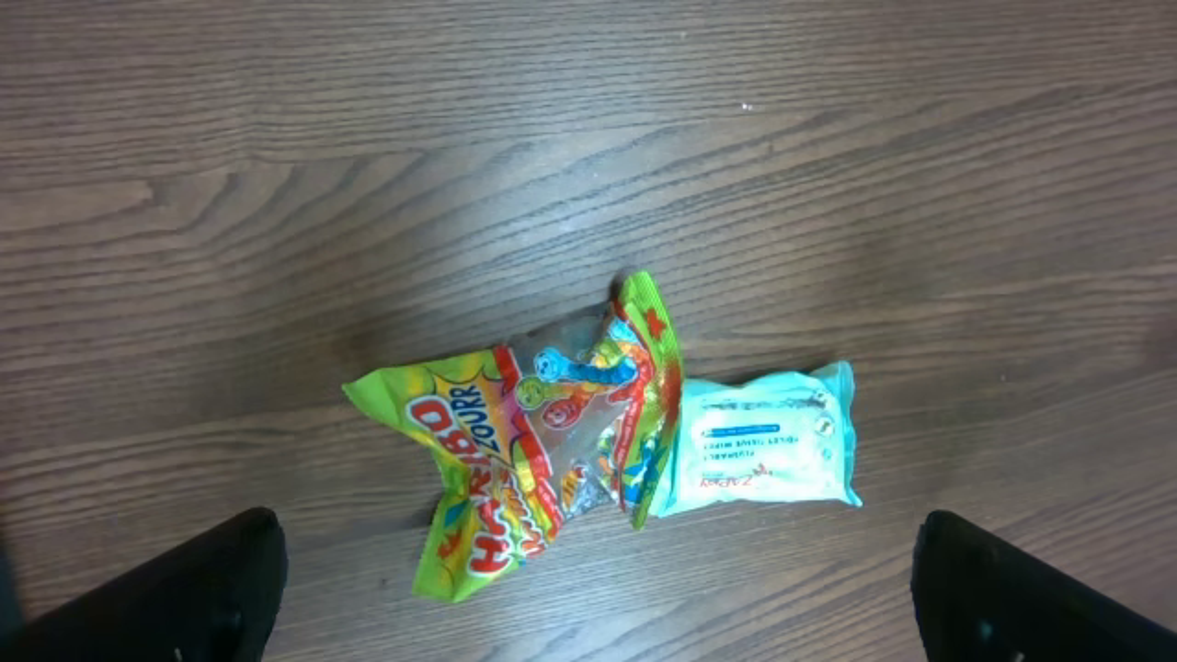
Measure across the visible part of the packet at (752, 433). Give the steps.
True span ≈ 6.6 cm
Edges: (749, 382), (756, 500)
Span in pixels = √((756 − 749)² + (500 − 382)²) = 118 px
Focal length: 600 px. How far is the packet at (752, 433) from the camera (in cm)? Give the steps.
Depth = focal length × true span / span in pixels = 600 × 6.6 / 118 = 33.6 cm
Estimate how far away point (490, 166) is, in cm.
31.6
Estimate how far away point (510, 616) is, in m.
0.35
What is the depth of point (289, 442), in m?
0.31
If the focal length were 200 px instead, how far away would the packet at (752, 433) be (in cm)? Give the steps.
Depth = focal length × true span / span in pixels = 200 × 6.6 / 118 = 11.2 cm
